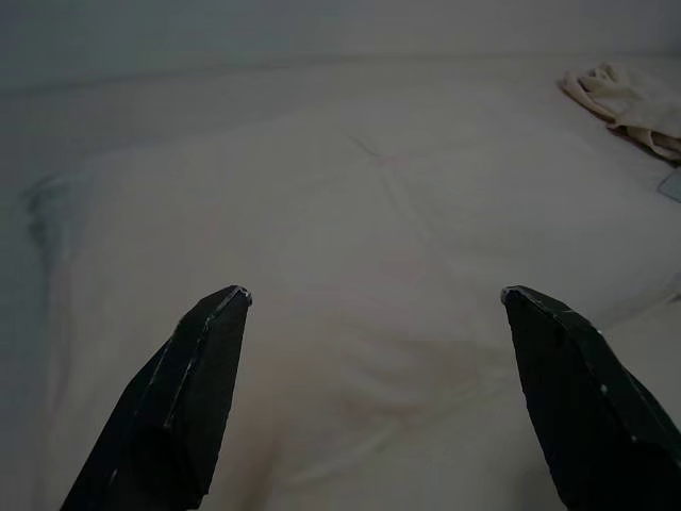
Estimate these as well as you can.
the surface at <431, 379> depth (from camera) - 12.1 in
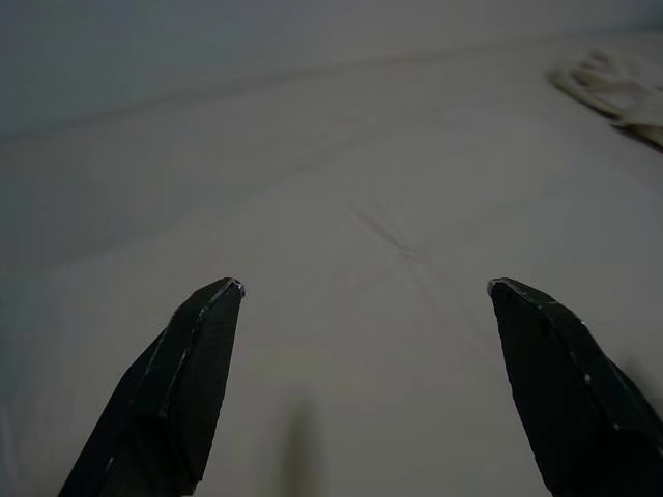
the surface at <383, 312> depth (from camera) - 10.2 in
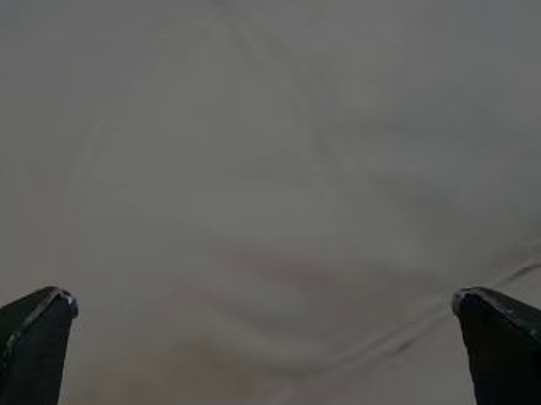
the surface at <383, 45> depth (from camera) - 16.0 in
